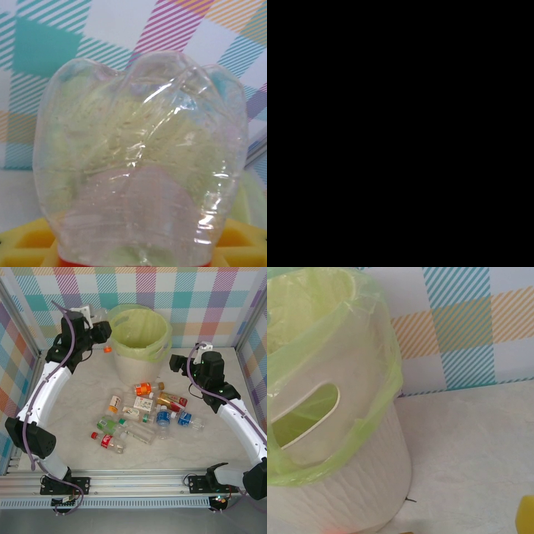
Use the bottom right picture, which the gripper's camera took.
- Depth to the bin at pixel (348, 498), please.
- Approximately 0.309 m.
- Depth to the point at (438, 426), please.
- Approximately 0.509 m.
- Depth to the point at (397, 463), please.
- Approximately 0.376 m.
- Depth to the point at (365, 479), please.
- Approximately 0.308 m.
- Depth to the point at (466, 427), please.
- Approximately 0.494 m.
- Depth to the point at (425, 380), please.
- Approximately 0.564 m.
